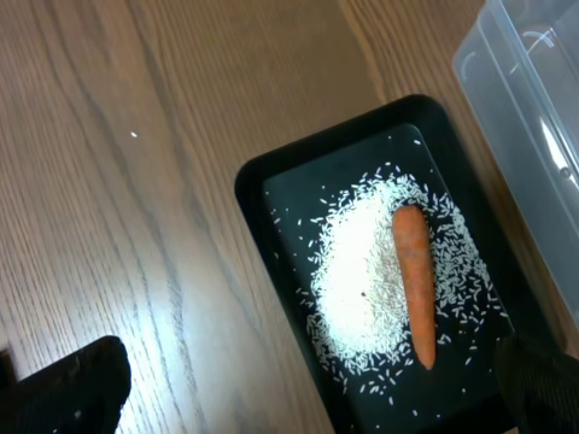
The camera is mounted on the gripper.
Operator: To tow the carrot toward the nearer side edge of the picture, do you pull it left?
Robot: no
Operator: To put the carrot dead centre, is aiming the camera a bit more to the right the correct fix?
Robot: yes
